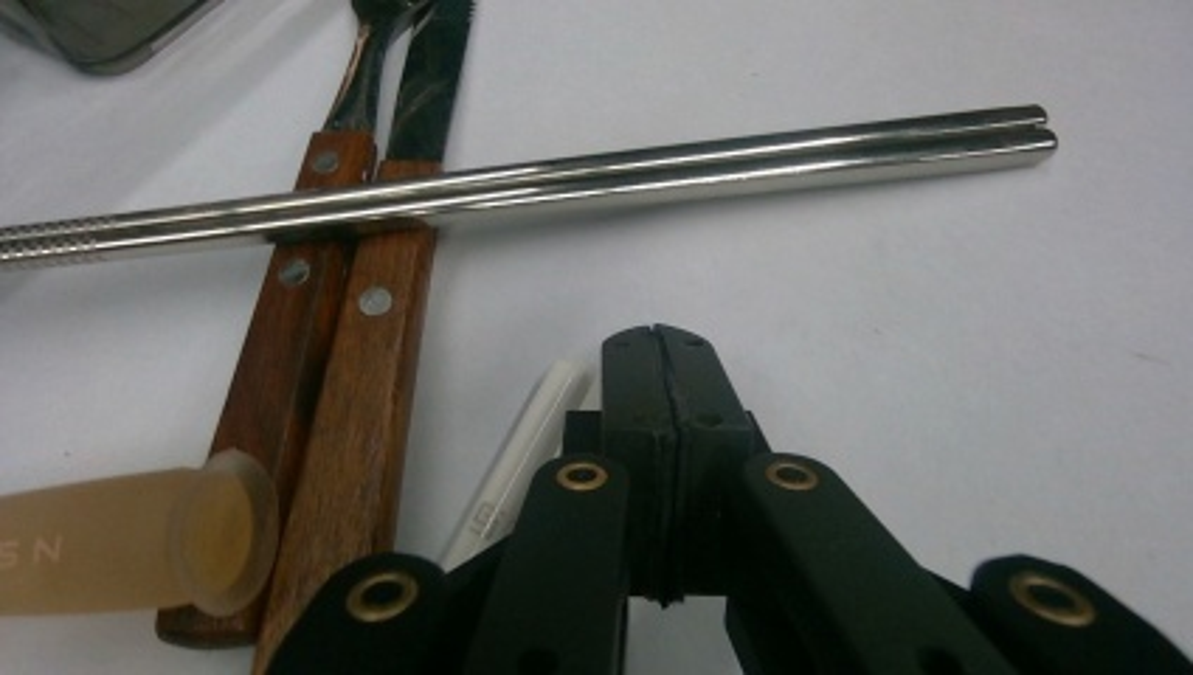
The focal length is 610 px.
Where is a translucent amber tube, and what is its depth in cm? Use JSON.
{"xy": [133, 532], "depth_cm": 8.0}
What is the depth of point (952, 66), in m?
0.166
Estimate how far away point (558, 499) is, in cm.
6.6
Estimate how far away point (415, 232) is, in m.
0.124
